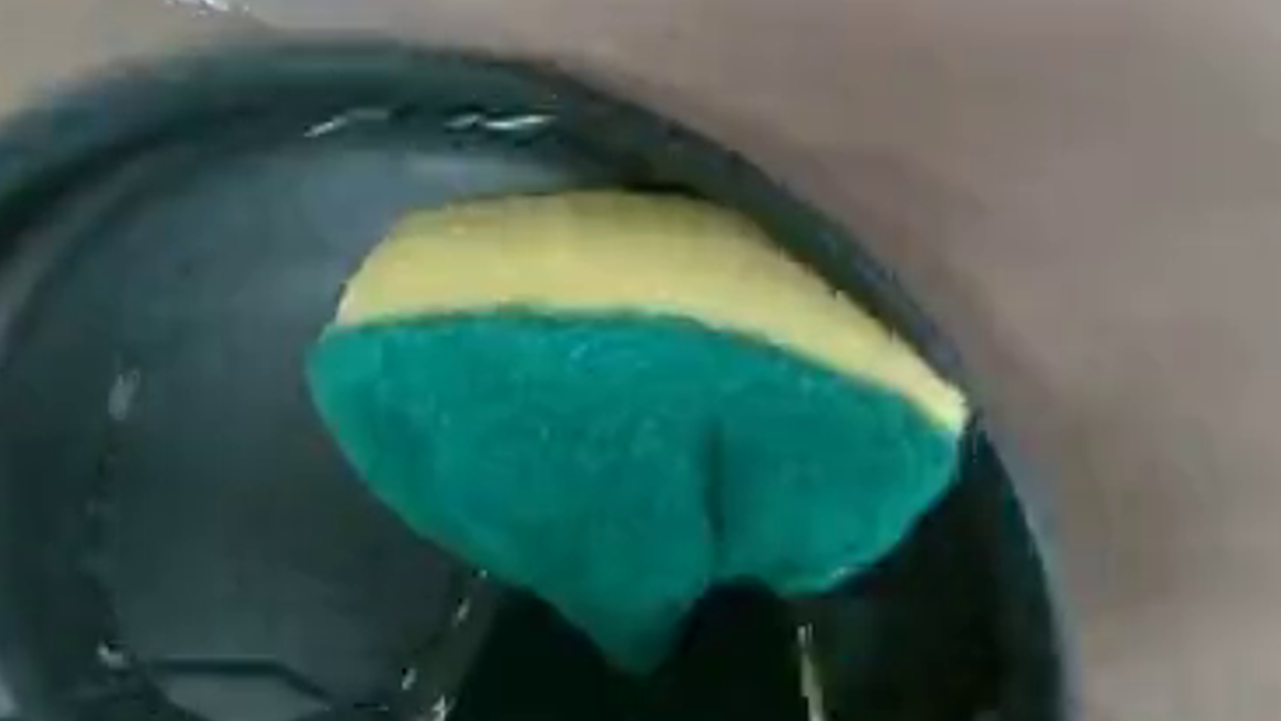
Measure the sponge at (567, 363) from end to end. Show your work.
Physical size: about 6.1 cm
Opposite edges: (396, 232), (846, 577)
Size in the image = sqrt((846 - 396)^2 + (577 - 232)^2) = 567 px
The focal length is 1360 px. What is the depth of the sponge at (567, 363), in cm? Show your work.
Depth = focal length * physical size / size in the image = 1360 * 6.1 / 567 = 14.6 cm
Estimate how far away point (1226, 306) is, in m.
0.166
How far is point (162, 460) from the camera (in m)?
0.186
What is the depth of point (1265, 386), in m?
0.169
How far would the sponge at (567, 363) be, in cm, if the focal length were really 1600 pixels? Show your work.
Depth = focal length * physical size / size in the image = 1600 * 6.1 / 567 = 17.2 cm
